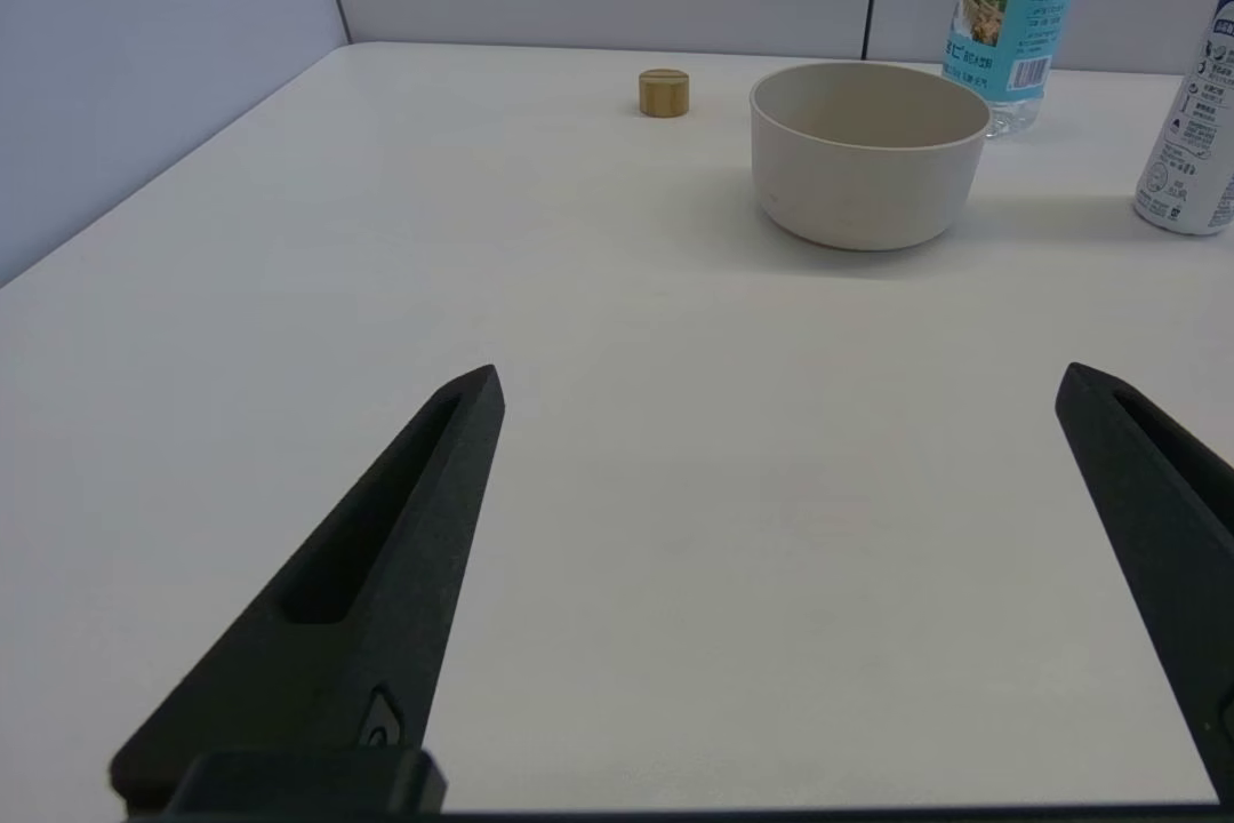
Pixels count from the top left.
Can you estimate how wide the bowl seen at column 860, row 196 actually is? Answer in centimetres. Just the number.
10.3
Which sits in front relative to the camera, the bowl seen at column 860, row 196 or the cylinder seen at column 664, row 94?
bowl
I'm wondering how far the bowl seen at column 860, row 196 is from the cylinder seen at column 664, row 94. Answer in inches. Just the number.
7.9
